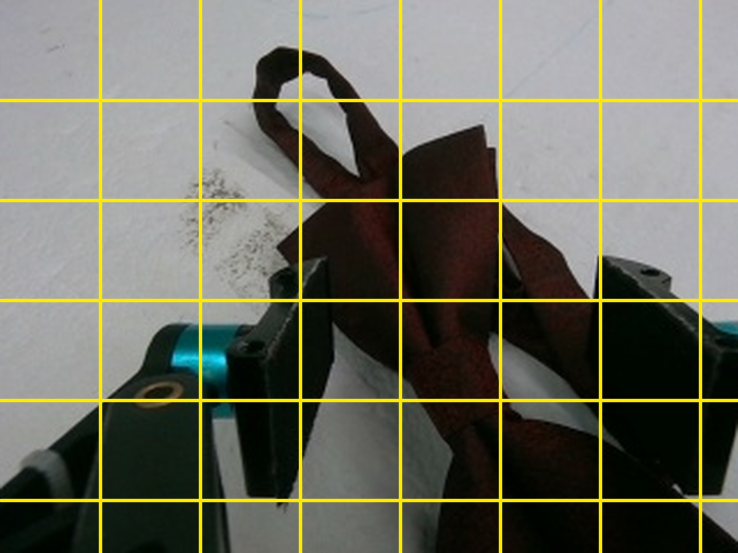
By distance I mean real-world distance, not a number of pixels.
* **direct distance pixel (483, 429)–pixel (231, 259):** 8.5 centimeters
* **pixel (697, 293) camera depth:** 12.7 centimeters
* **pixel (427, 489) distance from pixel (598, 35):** 18.8 centimeters
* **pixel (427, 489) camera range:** 10.3 centimeters
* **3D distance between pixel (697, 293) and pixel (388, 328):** 8.5 centimeters
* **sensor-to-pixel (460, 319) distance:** 10.4 centimeters
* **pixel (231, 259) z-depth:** 13.9 centimeters
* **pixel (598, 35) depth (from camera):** 19.6 centimeters
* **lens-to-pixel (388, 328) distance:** 11.0 centimeters
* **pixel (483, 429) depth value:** 8.3 centimeters
